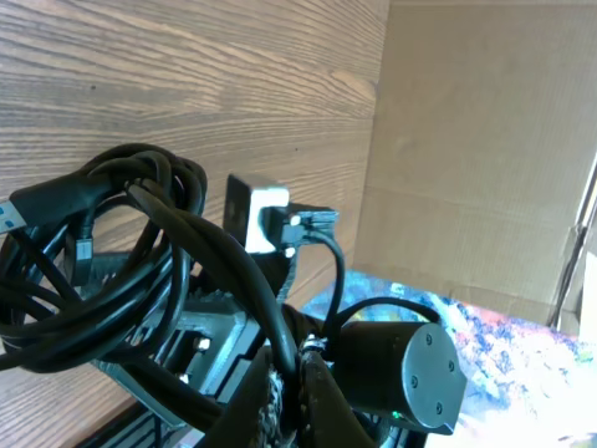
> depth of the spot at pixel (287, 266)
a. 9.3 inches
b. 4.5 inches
a. 9.3 inches
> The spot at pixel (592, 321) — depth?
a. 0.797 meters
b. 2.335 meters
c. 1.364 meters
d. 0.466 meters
a. 0.797 meters
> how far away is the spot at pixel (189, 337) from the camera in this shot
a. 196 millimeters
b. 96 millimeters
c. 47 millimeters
a. 196 millimeters
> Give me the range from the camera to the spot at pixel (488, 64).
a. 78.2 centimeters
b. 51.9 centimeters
a. 78.2 centimeters
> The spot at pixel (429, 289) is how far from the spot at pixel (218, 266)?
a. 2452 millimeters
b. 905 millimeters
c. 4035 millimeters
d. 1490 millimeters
b. 905 millimeters
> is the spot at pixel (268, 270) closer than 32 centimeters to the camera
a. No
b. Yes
b. Yes
